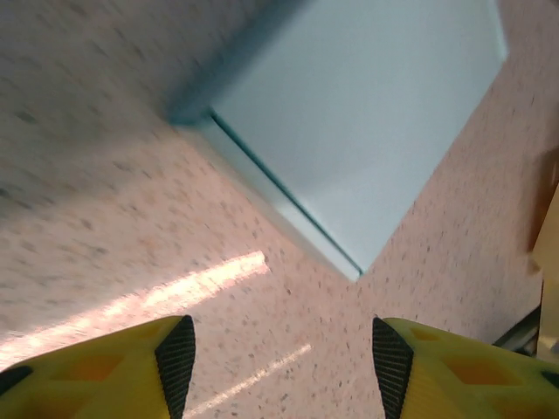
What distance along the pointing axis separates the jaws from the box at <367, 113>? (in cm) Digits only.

7.7

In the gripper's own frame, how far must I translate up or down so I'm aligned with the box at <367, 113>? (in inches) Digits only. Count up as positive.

1.7

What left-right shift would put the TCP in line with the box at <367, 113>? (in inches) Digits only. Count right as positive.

1.3

